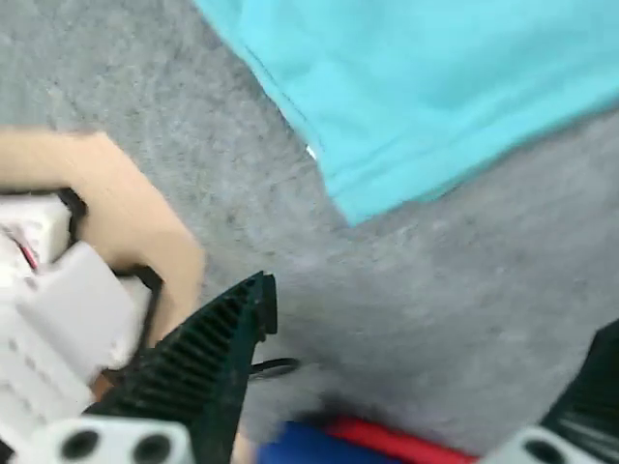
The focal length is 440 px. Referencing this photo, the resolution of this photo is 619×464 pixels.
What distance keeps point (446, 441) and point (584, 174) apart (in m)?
0.178

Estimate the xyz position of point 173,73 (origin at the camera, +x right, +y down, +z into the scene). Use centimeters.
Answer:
(-5.3, -6.1, 17.8)

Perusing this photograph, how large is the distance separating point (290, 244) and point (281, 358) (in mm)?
80

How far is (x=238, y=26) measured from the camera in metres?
0.163

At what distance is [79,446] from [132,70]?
151 millimetres

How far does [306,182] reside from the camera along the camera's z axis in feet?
0.631

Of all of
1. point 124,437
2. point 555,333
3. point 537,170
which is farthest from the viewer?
point 555,333

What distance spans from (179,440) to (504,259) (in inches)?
6.49

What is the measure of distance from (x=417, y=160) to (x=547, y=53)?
57mm

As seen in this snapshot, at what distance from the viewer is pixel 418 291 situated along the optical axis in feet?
0.694

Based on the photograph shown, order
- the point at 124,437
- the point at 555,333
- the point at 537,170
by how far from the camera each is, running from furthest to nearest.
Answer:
the point at 555,333 → the point at 537,170 → the point at 124,437

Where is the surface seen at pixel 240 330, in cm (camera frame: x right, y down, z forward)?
(-1.5, 2.5, 10.7)

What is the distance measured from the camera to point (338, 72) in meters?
0.166

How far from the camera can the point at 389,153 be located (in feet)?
0.587

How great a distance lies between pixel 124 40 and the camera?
0.175 metres

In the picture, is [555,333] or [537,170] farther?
[555,333]

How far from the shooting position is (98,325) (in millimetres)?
198

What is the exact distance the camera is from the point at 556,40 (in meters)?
0.148

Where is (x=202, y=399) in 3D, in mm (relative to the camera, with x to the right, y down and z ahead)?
(-20, 34, 86)

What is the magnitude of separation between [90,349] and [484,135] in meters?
0.187

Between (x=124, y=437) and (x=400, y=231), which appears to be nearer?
(x=124, y=437)

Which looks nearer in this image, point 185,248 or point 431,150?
point 431,150

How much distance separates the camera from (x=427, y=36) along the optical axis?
0.504ft
